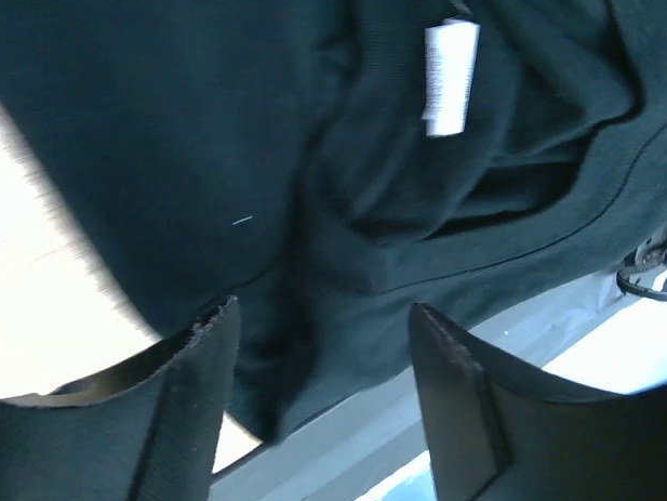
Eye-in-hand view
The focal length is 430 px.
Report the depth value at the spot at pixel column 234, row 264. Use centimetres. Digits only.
15.1

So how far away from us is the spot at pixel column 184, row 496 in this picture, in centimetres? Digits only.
9.0

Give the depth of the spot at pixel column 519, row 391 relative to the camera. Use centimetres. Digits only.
7.0

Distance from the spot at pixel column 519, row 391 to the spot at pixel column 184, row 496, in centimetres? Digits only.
7.3

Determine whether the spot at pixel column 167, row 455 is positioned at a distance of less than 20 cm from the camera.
Yep

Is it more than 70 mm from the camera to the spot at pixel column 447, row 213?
Yep

